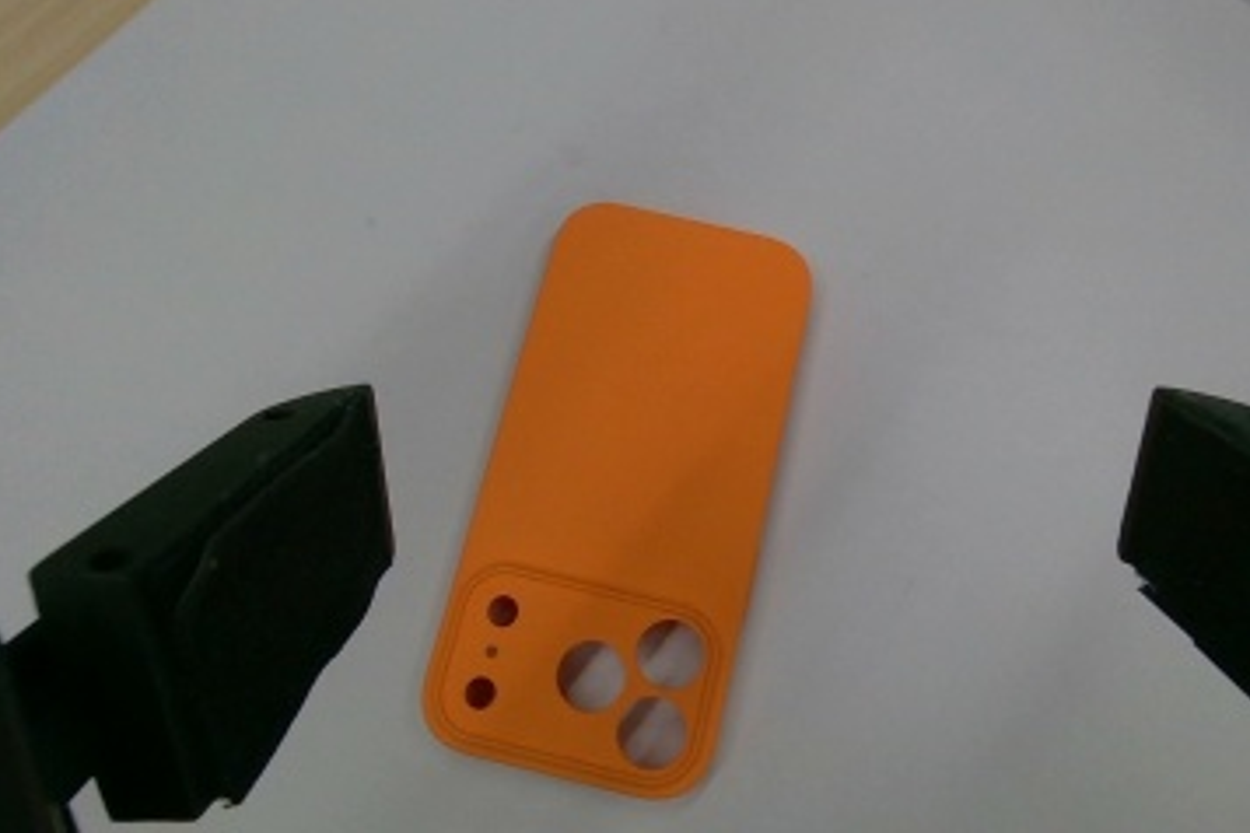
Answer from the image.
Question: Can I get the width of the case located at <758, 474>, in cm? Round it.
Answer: 7

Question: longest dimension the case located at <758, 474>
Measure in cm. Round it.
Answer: 15

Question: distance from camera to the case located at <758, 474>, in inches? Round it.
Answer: 8

